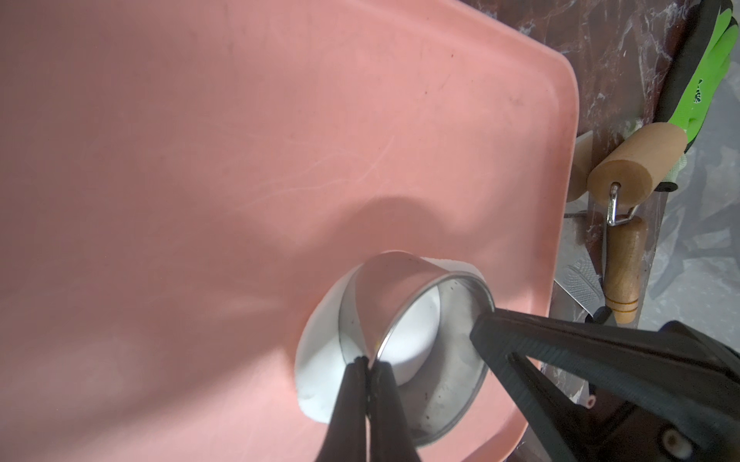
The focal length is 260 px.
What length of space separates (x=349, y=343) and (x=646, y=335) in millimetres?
120

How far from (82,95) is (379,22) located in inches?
3.75

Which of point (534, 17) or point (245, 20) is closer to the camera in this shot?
point (245, 20)

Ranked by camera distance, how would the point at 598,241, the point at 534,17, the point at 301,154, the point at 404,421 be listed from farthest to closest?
the point at 598,241 > the point at 534,17 > the point at 301,154 > the point at 404,421

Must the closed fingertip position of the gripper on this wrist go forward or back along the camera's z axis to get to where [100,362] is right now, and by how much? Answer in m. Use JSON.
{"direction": "back", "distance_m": 0.020}

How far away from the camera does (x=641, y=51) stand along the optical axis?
23.9 centimetres

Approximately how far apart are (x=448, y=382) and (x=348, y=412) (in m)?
0.07

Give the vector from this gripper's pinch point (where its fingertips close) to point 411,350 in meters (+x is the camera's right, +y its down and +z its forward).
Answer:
(0.022, 0.006, 0.035)

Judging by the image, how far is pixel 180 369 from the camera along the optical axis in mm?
86

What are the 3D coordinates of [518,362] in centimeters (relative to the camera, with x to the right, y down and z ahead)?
(6.7, 5.5, 11.5)

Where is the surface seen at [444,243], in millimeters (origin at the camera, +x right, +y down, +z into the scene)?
(42, 7, 142)

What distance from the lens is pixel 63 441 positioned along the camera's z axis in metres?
0.07

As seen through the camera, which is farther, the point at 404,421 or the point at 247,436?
the point at 247,436

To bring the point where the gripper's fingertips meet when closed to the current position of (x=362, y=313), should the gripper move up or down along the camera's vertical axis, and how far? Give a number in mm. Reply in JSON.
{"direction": "up", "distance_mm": 20}

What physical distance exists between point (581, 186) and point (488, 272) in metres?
0.14

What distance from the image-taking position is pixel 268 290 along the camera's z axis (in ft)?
0.32

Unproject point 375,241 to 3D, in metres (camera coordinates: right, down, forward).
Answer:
(0.004, 0.005, 0.118)

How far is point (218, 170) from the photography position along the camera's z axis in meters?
0.08

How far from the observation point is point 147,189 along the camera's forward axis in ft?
0.24

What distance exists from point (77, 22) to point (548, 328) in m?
0.17

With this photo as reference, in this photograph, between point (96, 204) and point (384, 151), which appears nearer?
point (96, 204)

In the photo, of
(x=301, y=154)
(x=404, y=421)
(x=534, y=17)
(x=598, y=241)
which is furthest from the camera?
(x=598, y=241)

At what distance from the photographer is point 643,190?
196 mm

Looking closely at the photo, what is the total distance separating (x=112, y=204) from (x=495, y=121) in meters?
0.17

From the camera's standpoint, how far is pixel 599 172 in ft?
0.69

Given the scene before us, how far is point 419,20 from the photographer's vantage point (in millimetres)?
108

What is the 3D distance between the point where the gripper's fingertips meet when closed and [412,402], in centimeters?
4.2
